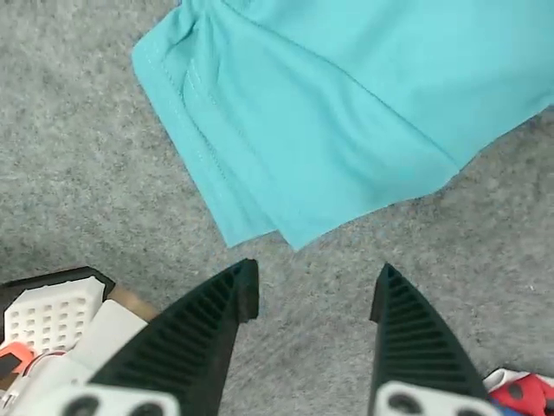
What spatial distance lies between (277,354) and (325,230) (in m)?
0.099

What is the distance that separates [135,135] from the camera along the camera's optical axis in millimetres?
201

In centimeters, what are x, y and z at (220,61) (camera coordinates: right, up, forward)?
(-3.1, 6.9, 18.5)

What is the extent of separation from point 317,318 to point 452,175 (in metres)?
0.120

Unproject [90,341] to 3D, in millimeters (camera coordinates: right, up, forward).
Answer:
(-106, -72, 213)

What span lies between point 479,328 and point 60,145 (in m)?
0.272

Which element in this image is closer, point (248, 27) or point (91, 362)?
point (248, 27)

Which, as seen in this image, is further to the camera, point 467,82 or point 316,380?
point 316,380

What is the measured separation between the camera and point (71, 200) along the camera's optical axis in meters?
0.216

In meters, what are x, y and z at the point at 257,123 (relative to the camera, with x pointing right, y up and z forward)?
(-0.014, 0.043, 0.198)

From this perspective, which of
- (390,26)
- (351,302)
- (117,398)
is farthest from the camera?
(351,302)

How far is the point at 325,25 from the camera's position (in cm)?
17.7

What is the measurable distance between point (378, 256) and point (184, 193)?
11.8cm

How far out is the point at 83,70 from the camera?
187 mm

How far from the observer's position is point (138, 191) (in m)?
0.214

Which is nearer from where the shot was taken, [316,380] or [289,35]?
[289,35]

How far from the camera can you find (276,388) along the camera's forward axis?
27.7 centimetres

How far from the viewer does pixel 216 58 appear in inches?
7.26

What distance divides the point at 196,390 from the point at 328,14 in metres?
0.160

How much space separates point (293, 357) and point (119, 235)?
0.138m

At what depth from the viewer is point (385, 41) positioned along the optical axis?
0.180 meters

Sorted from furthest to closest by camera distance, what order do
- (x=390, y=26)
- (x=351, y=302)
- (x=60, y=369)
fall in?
(x=351, y=302)
(x=60, y=369)
(x=390, y=26)

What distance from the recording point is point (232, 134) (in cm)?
20.0
